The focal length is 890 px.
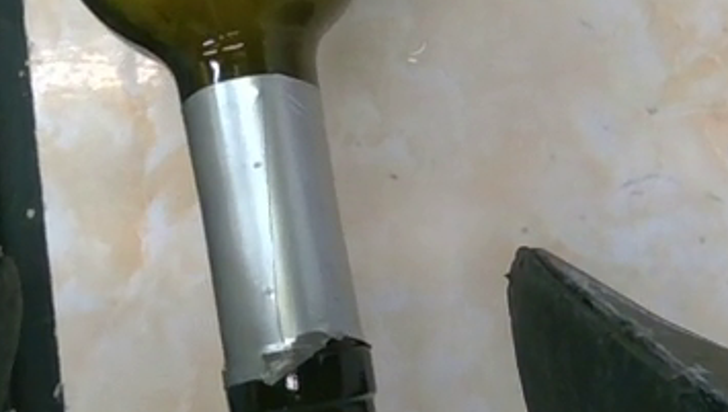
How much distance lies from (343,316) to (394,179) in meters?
0.11

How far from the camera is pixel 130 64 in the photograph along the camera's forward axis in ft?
0.86

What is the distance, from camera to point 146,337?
0.27 m

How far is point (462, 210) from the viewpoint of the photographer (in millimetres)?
273

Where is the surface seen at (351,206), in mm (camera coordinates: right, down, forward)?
(-4, 0, 270)

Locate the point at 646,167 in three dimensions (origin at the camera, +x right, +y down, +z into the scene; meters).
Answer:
(0.086, -0.012, 0.278)

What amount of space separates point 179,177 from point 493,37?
104mm

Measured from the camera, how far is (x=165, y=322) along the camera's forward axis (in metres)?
0.27

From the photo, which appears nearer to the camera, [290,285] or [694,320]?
[290,285]

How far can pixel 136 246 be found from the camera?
26.4 centimetres

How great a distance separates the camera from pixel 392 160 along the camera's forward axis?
27.1 cm

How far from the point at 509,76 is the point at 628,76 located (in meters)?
0.04

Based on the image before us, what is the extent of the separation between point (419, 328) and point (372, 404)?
10.3 centimetres

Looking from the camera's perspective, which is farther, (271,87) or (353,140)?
(353,140)

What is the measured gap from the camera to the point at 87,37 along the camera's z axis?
10.25 inches

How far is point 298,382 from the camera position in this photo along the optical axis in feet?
0.53

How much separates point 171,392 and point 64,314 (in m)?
0.04

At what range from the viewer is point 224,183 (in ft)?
0.55

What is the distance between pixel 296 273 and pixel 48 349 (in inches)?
5.33

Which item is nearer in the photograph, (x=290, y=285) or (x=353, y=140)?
(x=290, y=285)

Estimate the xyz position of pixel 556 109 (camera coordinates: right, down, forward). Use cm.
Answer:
(5.8, -3.0, 27.5)
